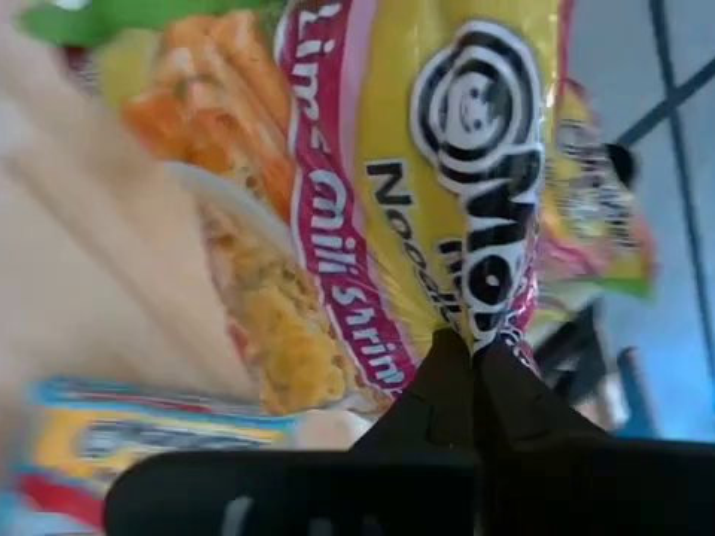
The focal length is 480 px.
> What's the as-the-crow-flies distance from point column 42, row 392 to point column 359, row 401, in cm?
18.2 cm.
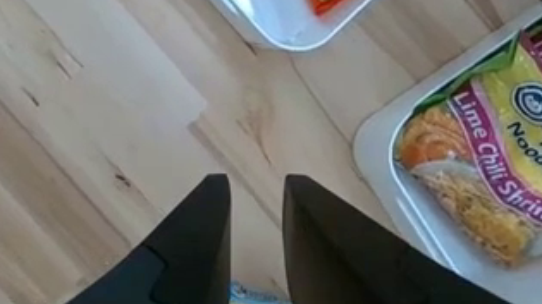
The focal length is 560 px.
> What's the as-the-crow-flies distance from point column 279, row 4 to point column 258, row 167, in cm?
10.7 cm.
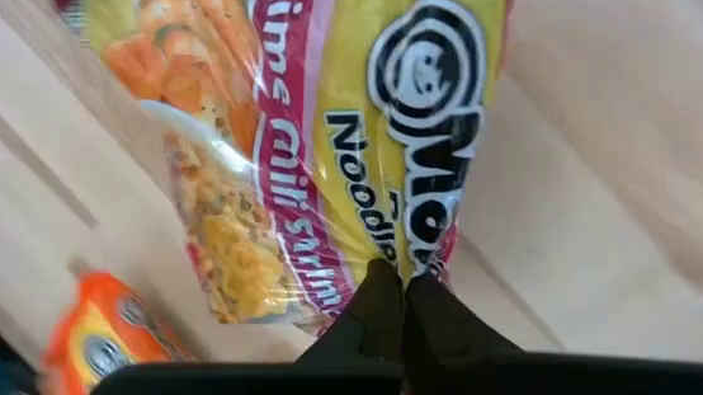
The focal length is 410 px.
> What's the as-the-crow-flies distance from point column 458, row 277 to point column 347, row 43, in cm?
9.7 cm.
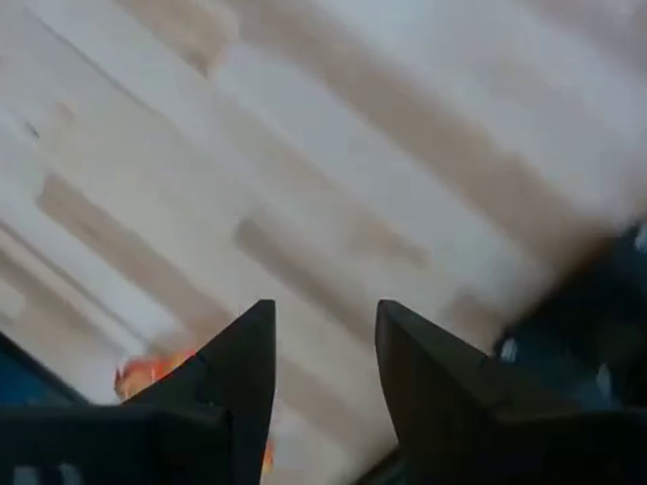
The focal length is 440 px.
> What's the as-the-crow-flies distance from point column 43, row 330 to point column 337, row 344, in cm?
27.3 cm.
